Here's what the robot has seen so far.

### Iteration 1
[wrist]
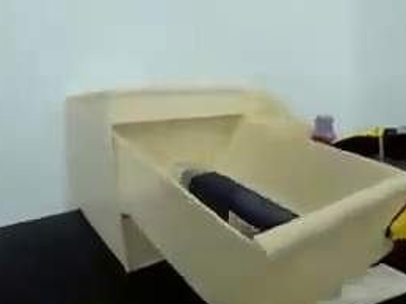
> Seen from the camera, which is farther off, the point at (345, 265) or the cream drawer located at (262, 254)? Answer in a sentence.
The point at (345, 265) is further away.

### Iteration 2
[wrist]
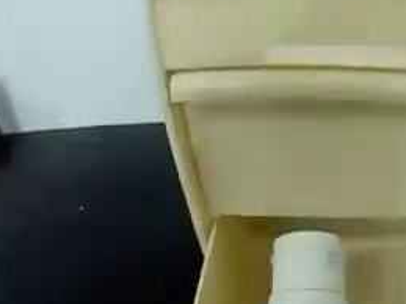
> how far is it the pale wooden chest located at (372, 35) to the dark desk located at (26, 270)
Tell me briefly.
24 cm

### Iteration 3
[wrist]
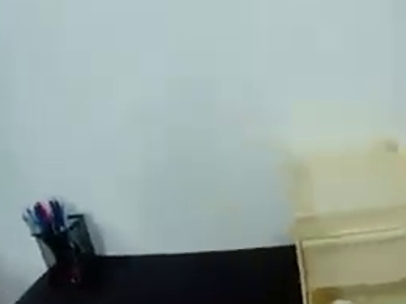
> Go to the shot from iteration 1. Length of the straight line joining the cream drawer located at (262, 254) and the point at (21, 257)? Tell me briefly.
Best guess: 28 cm.

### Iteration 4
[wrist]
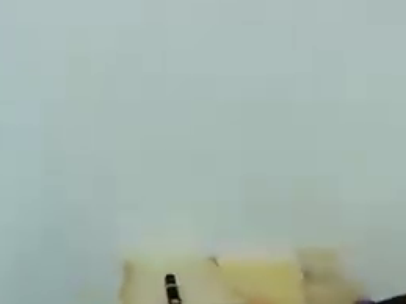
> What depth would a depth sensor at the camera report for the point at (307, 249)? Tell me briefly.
Approximately 54 cm.
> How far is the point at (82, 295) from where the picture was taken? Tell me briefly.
Maybe 48 cm.
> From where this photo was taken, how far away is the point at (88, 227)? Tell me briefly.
Maybe 49 cm.
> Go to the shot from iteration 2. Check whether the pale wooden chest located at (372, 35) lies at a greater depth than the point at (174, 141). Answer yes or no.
No
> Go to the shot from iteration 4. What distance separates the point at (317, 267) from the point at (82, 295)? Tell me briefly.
Estimated: 39 cm.

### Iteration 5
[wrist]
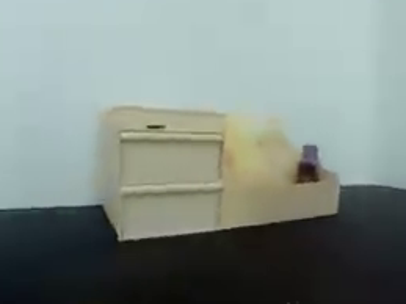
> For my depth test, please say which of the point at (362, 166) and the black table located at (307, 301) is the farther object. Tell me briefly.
Looks like the point at (362, 166).
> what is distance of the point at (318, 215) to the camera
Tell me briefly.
About 48 cm from the camera.
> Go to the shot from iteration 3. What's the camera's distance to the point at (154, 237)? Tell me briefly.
Roughly 54 cm from the viewpoint.
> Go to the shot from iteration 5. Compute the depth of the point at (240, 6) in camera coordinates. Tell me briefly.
Roughly 63 cm.
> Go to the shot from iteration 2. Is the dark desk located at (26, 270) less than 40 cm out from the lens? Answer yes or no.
Yes
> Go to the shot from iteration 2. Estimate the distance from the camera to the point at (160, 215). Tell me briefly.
About 23 cm.
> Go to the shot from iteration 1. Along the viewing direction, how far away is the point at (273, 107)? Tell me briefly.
57 cm.
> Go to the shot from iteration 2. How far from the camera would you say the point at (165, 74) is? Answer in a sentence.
That's 10 cm.
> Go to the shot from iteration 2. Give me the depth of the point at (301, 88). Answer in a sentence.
The point at (301, 88) sits about 9 cm away.
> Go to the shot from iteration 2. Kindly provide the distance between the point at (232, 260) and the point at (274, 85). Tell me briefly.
8 cm or so.
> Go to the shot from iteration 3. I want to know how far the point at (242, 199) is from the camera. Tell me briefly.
Around 49 cm.
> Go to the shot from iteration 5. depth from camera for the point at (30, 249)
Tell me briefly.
Close to 31 cm.
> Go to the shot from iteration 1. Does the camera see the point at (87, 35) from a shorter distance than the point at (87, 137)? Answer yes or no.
No
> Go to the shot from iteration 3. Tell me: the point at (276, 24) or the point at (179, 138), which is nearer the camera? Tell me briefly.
Looks like the point at (276, 24).
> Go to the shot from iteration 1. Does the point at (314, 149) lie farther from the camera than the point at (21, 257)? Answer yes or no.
No
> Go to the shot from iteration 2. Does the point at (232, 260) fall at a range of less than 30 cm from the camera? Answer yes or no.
Yes
